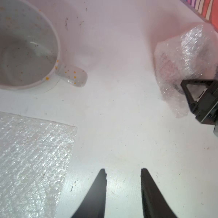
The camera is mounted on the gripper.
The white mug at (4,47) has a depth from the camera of 18.4 centimeters.
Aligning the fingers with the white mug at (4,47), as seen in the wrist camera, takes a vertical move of 8.1 centimeters up.
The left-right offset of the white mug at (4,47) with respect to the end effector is 17.8 centimeters left.
